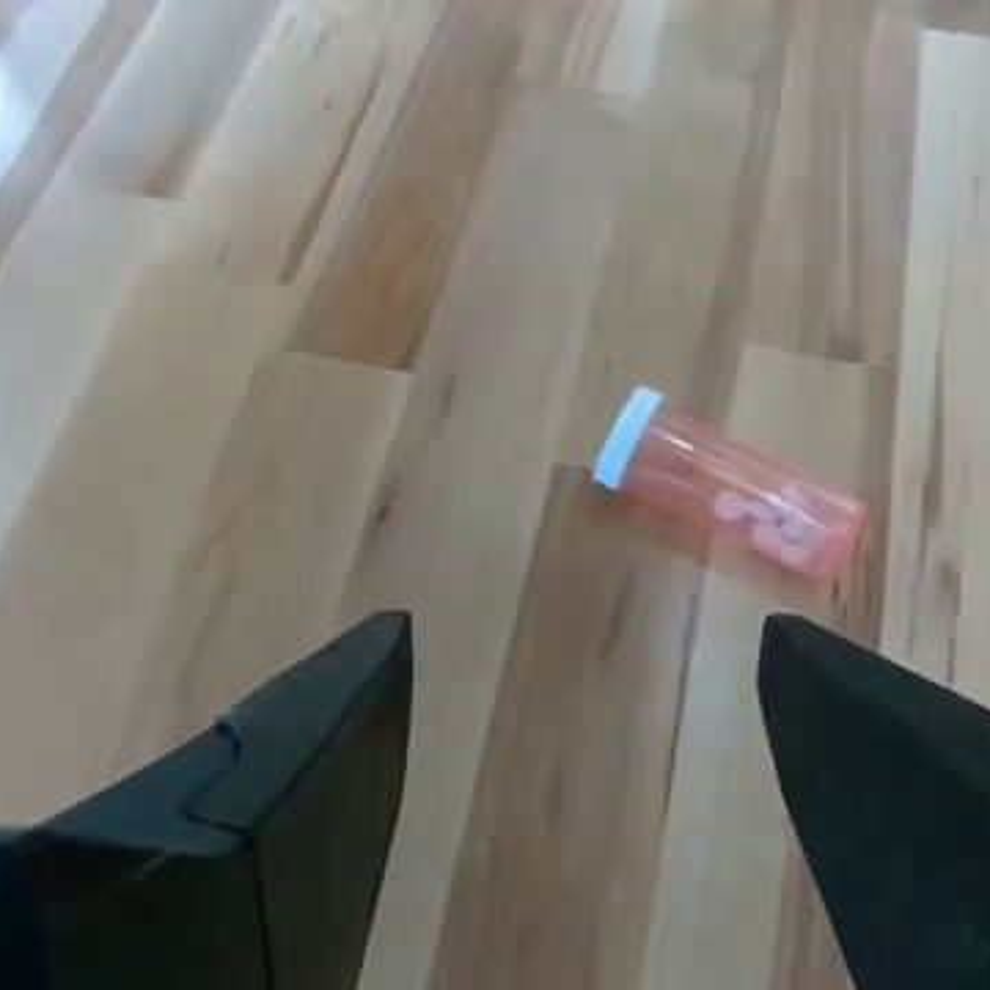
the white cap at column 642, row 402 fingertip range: 12 centimeters
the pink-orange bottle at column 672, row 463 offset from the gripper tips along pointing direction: 12 centimeters
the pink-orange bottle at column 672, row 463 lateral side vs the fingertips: right
